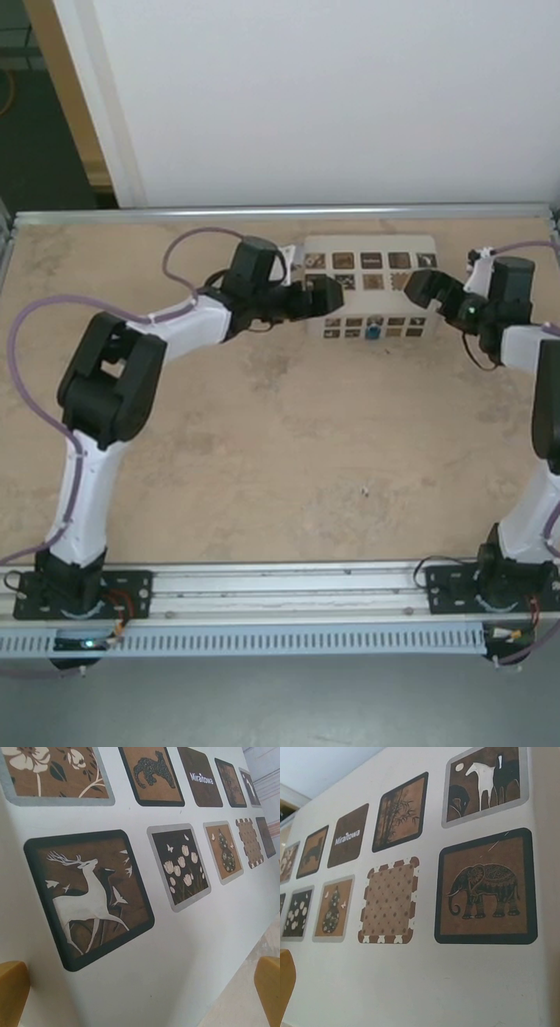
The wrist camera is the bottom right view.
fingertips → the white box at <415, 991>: 2.0 cm
